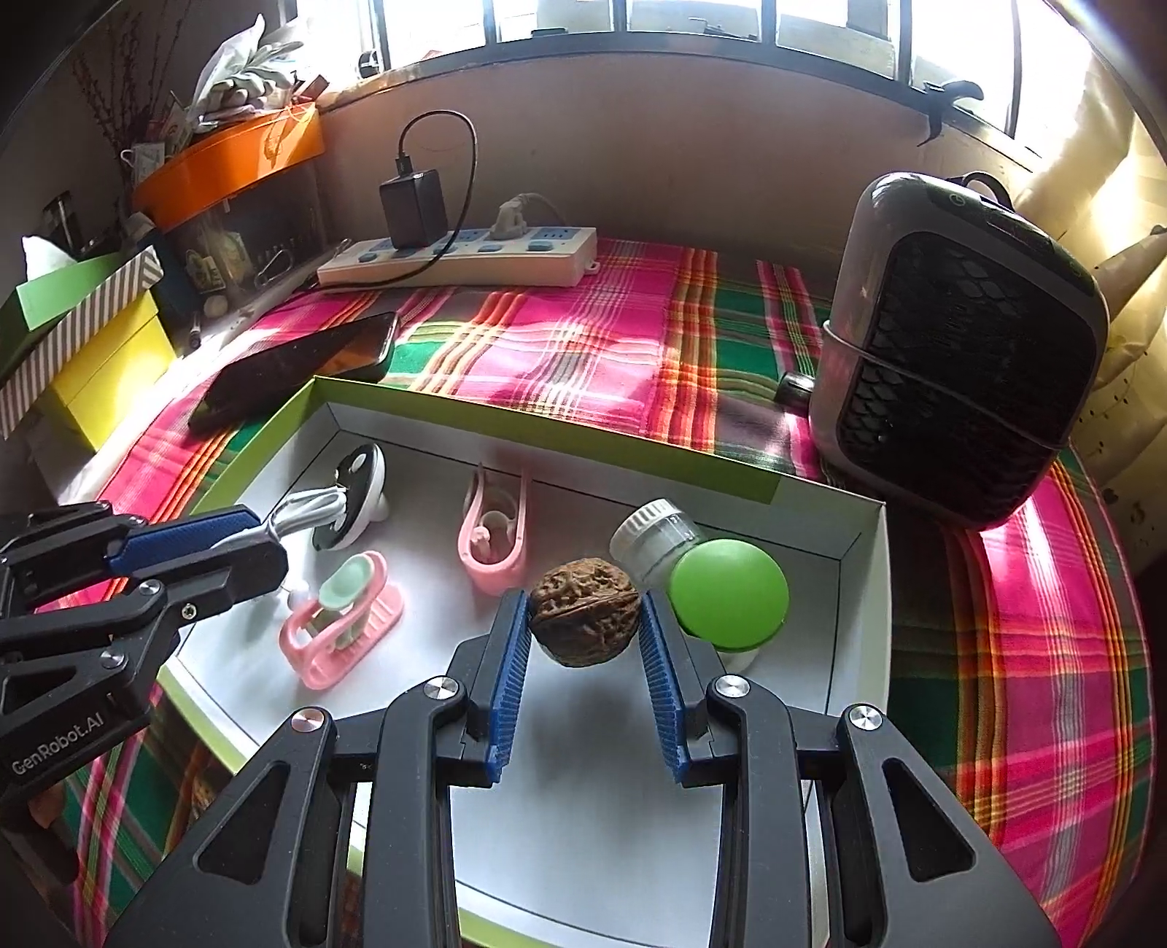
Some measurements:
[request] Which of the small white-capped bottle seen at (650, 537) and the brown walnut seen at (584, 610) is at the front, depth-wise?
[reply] the brown walnut
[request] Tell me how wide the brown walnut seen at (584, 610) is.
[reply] 2.9 centimetres
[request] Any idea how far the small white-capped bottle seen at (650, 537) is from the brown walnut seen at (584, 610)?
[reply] 3.3 centimetres
